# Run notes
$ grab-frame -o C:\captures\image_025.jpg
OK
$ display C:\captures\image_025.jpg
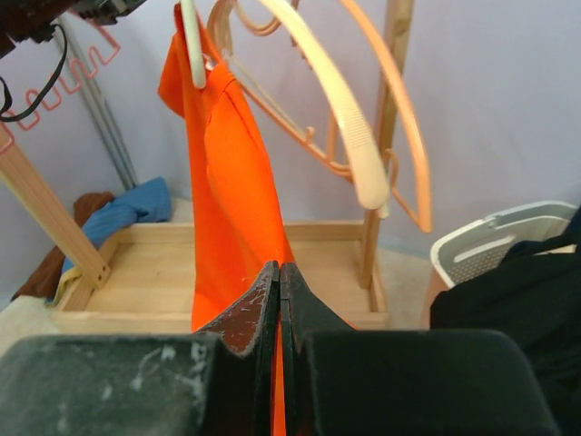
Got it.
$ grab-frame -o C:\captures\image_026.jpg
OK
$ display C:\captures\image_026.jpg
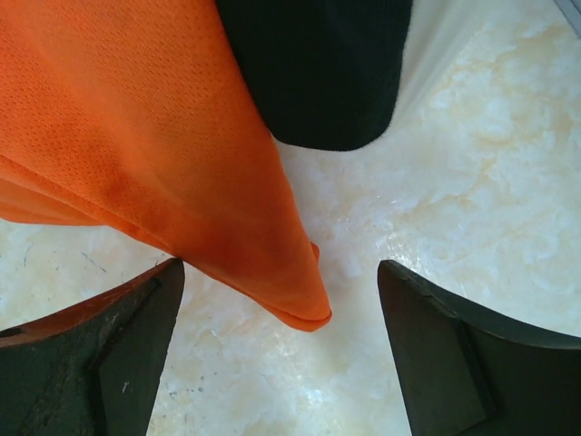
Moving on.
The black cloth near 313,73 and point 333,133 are 1.8 cm apart.
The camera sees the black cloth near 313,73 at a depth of 7.1 cm.
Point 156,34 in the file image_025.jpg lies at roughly 66.4 cm from the camera.
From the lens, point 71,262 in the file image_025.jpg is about 64.6 cm away.
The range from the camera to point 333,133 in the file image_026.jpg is 8.6 cm.
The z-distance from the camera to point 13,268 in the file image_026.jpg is 26.6 cm.
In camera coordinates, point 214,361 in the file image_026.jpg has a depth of 24.3 cm.
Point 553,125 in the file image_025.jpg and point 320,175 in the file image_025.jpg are 39.1 cm apart.
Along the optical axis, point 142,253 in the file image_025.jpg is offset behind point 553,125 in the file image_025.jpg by 24.5 cm.
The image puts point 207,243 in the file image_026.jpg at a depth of 13.3 cm.
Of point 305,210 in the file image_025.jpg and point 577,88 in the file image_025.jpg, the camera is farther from point 305,210 in the file image_025.jpg.
